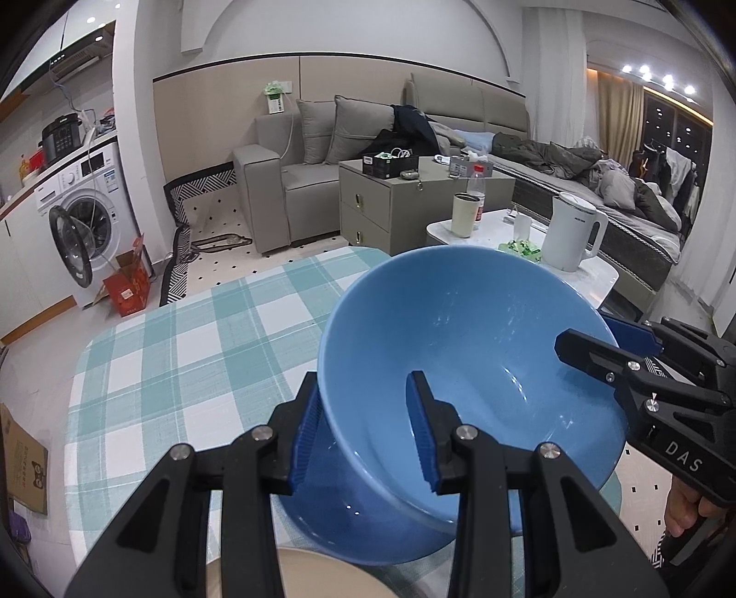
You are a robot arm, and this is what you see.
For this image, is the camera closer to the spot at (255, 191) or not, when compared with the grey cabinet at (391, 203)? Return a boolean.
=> false
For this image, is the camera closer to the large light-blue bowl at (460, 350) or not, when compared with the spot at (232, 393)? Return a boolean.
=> true
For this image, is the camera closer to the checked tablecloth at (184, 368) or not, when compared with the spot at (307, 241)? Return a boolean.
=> true
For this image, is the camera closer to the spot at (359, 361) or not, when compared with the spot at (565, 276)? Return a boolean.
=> true
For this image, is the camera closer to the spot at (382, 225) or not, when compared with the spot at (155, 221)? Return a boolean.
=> true
